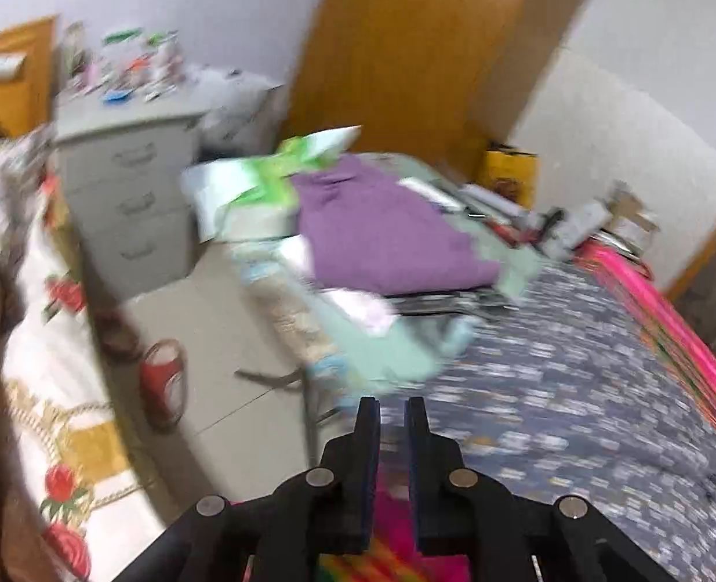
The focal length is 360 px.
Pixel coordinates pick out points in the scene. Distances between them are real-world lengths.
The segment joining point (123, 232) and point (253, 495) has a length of 74 centimetres.
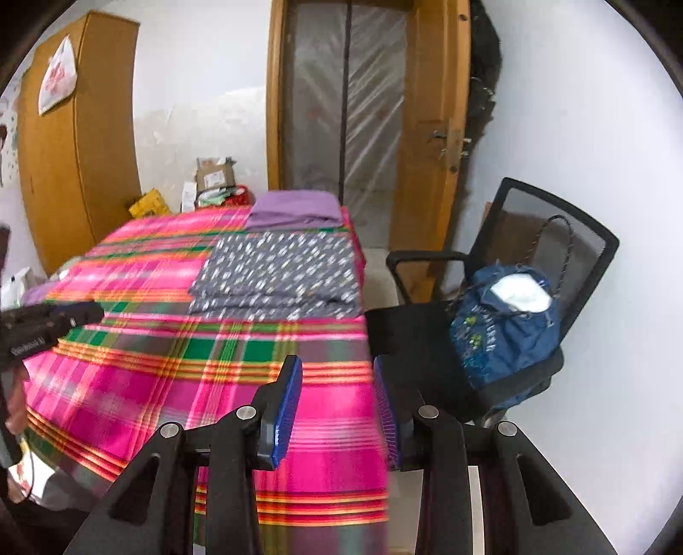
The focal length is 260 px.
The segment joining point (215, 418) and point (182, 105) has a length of 173 centimetres.
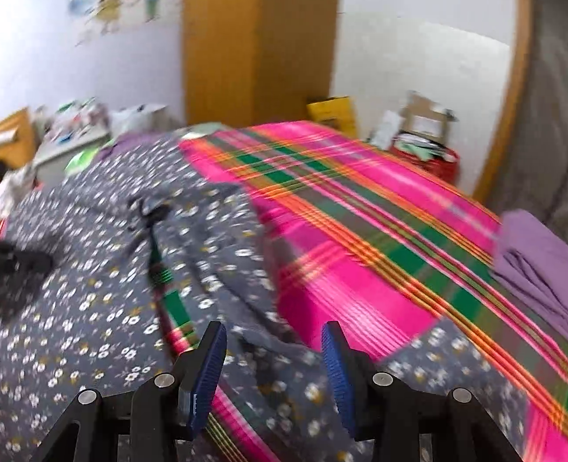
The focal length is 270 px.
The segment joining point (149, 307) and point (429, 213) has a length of 37 centimetres.
